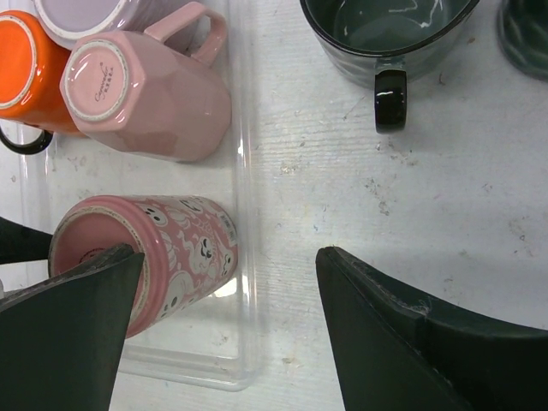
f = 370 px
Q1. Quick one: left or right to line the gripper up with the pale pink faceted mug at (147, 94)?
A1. Left.

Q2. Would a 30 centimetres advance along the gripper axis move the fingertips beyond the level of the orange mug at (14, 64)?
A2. Yep.

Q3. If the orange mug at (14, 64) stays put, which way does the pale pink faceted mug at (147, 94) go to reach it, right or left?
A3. Left.

